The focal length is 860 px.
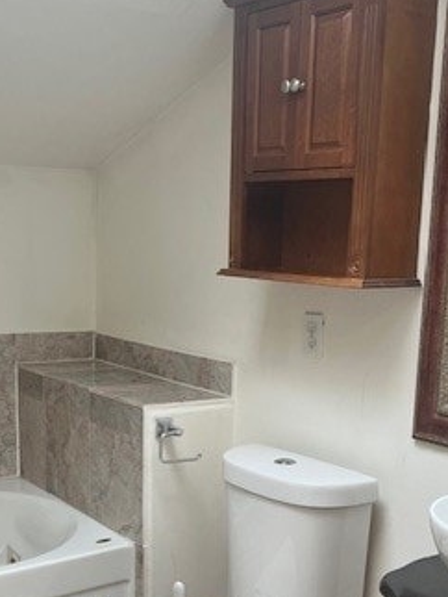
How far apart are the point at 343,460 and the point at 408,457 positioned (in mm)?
235

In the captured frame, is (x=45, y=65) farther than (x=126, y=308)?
No

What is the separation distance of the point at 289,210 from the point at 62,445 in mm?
1181

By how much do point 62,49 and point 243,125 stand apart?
0.59 metres

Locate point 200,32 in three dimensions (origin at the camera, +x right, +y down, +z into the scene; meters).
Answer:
(-0.07, -0.74, 2.54)

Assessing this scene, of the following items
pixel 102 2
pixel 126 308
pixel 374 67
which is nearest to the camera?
pixel 374 67

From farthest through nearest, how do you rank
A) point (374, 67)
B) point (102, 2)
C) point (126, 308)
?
point (126, 308) → point (102, 2) → point (374, 67)

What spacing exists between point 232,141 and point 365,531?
3.53 ft

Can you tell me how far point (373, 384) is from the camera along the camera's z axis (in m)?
2.22

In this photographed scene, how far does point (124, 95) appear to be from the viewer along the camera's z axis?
281 centimetres

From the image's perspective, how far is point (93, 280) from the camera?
3.41m

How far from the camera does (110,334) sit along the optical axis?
3.32 metres

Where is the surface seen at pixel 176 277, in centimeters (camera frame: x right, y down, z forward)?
(-16, -7, 291)

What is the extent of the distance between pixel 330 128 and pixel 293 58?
0.72 feet

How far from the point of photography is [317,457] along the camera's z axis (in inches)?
94.3

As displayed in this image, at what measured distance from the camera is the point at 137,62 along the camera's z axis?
8.63 feet

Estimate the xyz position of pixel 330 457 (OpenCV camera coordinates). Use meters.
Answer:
(0.30, 0.44, 2.36)

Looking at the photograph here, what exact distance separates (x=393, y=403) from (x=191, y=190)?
104 cm

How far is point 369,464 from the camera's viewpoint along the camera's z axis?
224 cm

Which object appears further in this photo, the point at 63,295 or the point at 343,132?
the point at 63,295

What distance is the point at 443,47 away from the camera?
2028mm

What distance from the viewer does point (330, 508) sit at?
6.89 ft

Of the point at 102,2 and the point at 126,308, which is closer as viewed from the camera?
the point at 102,2
